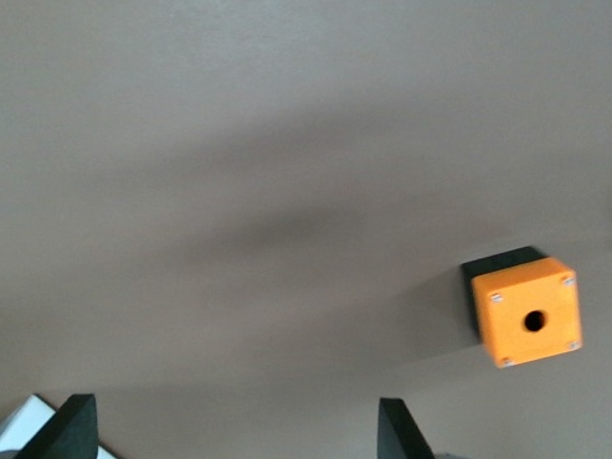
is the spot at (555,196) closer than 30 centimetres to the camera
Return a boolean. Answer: False
